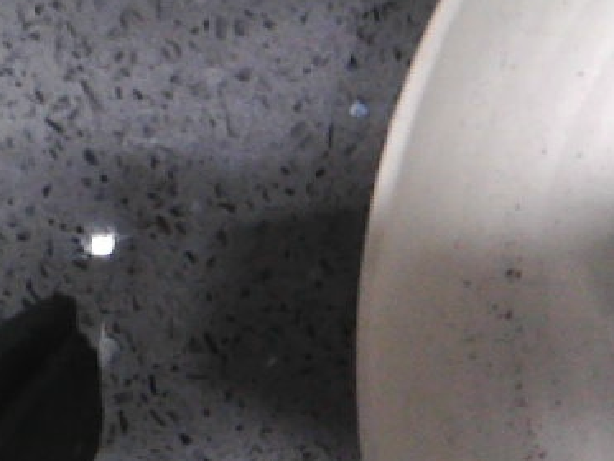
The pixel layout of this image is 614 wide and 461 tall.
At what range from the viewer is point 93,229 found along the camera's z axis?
0.145m

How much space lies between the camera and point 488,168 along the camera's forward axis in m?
0.128

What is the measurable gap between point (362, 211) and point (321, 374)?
0.030 meters

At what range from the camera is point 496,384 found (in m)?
0.138

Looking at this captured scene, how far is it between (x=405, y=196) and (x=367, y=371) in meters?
0.026

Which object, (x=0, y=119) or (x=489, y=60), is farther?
(x=0, y=119)

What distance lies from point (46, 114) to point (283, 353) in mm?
58

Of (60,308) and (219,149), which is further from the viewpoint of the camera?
(219,149)

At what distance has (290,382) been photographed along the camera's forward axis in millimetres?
147

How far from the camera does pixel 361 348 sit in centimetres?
11.7

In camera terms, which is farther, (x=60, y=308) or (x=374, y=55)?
(x=374, y=55)

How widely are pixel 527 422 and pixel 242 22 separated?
3.35 inches

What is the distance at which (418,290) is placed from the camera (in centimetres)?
12.3

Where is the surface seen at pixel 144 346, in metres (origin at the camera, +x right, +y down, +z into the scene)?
(-0.028, 0.020, 0.147)

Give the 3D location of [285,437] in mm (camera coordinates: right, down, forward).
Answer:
(-4, 37, 148)

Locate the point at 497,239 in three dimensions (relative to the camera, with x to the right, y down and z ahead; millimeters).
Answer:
(32, 2, 134)

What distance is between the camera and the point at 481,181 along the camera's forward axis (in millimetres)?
128

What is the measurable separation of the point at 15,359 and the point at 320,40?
7.5cm

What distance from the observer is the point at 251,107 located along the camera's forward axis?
14.0 cm

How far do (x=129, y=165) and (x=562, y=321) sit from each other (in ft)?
0.262

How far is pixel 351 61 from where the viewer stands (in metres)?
0.138
